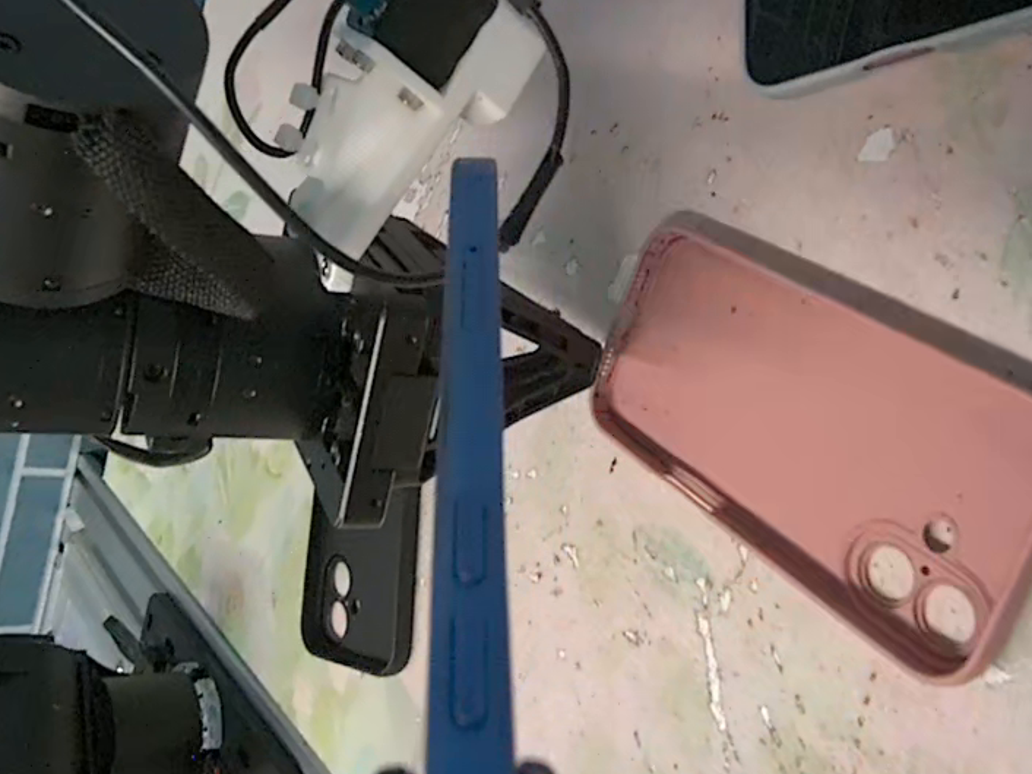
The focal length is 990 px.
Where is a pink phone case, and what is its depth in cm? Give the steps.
Location: (870, 445)
Edge pixels: (768, 559), (893, 301)
Size in the image = √((893 − 768)² + (559 − 301)²) = 287 px
Physical size ≈ 8.1 cm
Distance from the camera = focal length × physical size ÷ size in the image = 990 × 8.1 ÷ 287 = 27.9 cm
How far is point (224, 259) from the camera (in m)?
0.221
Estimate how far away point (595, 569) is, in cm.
35.6
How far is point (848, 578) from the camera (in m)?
0.281
